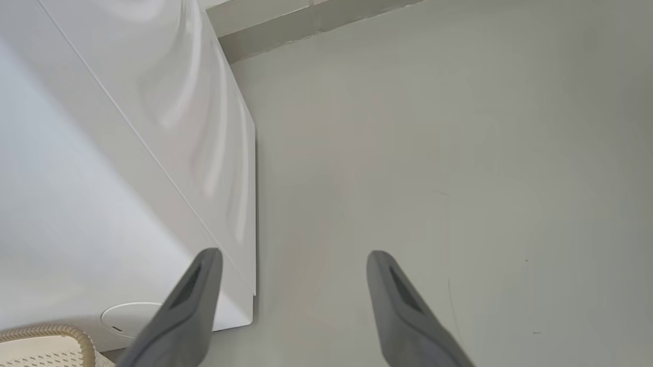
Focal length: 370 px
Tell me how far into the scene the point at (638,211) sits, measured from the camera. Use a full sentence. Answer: From the lens, the point at (638,211) is about 43.6 centimetres away.
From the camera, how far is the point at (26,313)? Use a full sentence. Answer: From the lens, the point at (26,313) is about 34.7 centimetres away.
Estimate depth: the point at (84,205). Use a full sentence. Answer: Seen from the camera, the point at (84,205) lies at a depth of 25.2 centimetres.
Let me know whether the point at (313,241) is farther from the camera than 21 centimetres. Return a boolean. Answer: True
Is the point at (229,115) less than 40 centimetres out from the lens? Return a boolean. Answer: False
